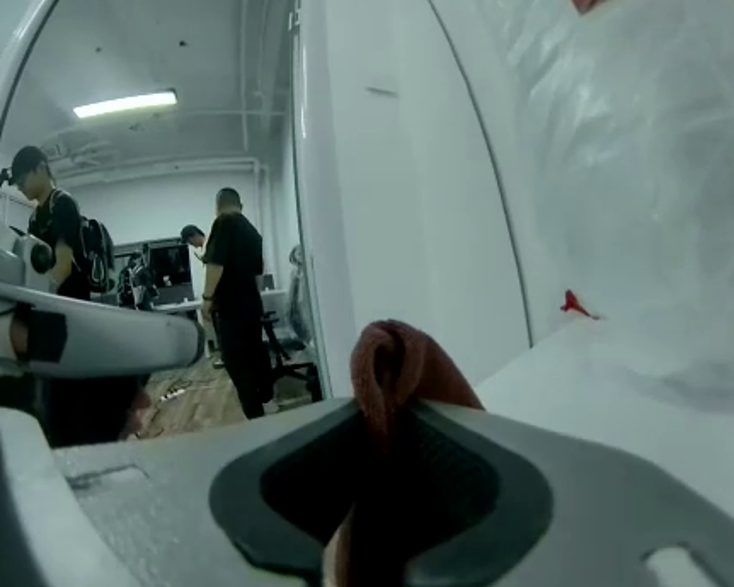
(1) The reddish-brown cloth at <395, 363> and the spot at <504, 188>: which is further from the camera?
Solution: spot at <504, 188>
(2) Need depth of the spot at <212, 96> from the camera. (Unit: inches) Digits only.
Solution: 98.6
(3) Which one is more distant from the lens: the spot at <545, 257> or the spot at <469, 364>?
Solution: spot at <469, 364>
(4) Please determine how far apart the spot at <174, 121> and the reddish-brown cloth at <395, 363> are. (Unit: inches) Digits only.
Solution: 171.7
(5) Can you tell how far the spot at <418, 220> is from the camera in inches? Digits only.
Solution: 24.4
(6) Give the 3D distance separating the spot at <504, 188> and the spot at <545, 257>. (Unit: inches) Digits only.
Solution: 5.4
